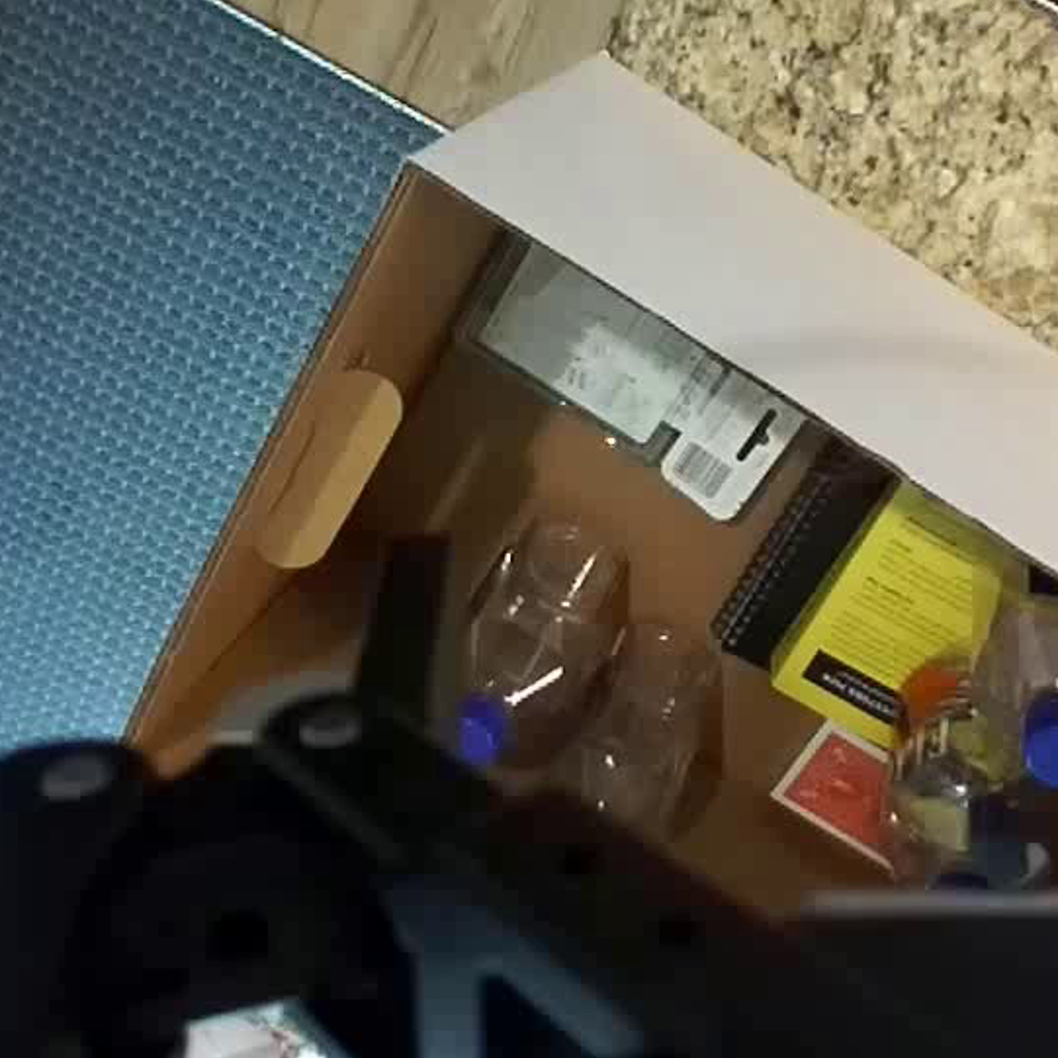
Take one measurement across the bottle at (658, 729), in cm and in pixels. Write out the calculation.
True size ≈ 5.3 cm
Edges: (607, 703), (697, 749)
Size in pixels = √((697 − 607)² + (749 − 703)²) = 101 px
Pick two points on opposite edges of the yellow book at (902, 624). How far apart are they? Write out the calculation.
True size ≈ 7.2 cm
Edges: (831, 572), (947, 658)
Size in pixels = √((947 − 831)² + (658 − 572)²) = 144 px
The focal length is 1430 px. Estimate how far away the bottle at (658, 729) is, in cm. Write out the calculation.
Distance from the camera = focal length × true size / size in pixels = 1430 × 5.3 / 101 = 75.0 cm
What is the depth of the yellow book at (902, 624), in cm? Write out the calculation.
Distance from the camera = focal length × true size / size in pixels = 1430 × 7.2 / 144 = 71.5 cm
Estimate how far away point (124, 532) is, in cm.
200.3
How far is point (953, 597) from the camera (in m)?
0.707
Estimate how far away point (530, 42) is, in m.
1.583
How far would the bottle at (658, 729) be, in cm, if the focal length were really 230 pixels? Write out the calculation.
Distance from the camera = focal length × true size / size in pixels = 230 × 5.3 / 101 = 12.1 cm
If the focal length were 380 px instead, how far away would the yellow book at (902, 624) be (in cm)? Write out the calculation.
Distance from the camera = focal length × true size / size in pixels = 380 × 7.2 / 144 = 19.0 cm
